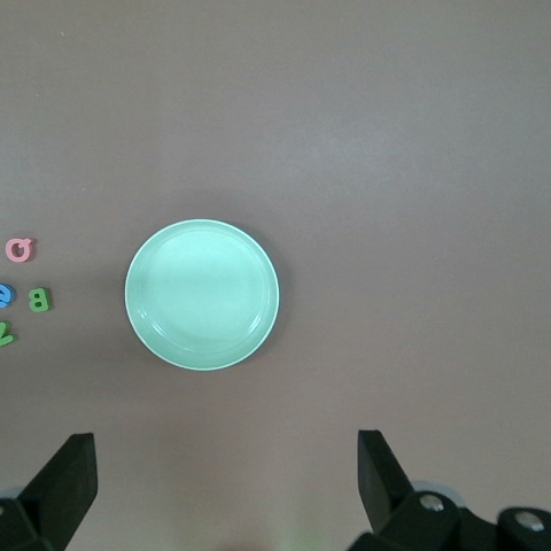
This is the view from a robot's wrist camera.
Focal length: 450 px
**Question:** how far left-right is the green plate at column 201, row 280 relative to the hand
Tell me briefly.
**Answer:** 58mm to the left or so.

**Question:** How far does the green plate lie from the point of view of this shot? Tell me briefly.
**Answer:** Maybe 589mm.

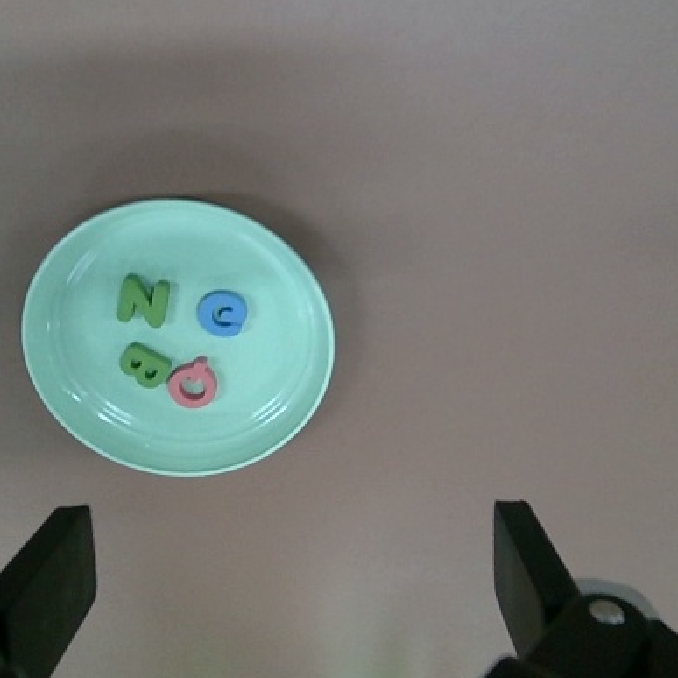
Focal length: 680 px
**Question:** how far left-right is the mint green plate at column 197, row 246 relative to the hand
Tell me briefly.
**Answer:** 77mm to the left or so.

**Question:** How far does the mint green plate lie from the point of view of this shot? Tell me briefly.
**Answer:** Maybe 432mm.

